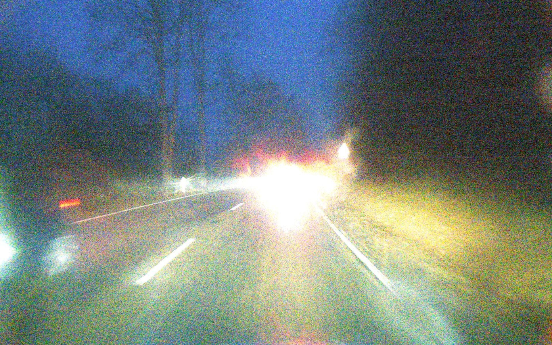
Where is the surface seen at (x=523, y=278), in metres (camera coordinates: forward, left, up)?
(5.64, -2.95, -1.26)

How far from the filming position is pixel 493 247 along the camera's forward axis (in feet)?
23.5

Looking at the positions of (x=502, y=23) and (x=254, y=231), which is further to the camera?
(x=254, y=231)

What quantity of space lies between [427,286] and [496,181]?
4708mm

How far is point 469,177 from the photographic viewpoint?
451 inches

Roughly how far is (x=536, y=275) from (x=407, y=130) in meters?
21.0

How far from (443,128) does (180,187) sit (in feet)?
52.5

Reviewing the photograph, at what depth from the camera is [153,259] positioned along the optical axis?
7.76 metres

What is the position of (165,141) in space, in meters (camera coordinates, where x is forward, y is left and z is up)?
(41.39, 10.26, 2.40)

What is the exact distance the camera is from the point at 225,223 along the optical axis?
528 inches

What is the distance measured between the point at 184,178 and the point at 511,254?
906 inches

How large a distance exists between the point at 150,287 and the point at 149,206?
42.6 feet

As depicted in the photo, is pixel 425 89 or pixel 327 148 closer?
pixel 425 89

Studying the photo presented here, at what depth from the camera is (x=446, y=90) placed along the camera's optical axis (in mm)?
17986

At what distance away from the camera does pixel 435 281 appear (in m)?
6.16

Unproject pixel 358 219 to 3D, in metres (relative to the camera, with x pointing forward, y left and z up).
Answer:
(13.37, -2.24, -1.38)

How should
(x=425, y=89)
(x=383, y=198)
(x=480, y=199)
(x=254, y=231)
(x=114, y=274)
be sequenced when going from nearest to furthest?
(x=114, y=274)
(x=480, y=199)
(x=254, y=231)
(x=383, y=198)
(x=425, y=89)

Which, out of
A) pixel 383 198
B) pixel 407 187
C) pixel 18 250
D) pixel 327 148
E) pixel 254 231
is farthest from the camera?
pixel 327 148

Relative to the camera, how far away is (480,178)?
1063cm

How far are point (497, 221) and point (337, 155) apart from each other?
2678 cm

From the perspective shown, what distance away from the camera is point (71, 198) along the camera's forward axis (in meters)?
6.58

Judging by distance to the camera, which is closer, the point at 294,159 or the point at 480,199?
the point at 480,199

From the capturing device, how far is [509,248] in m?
6.86
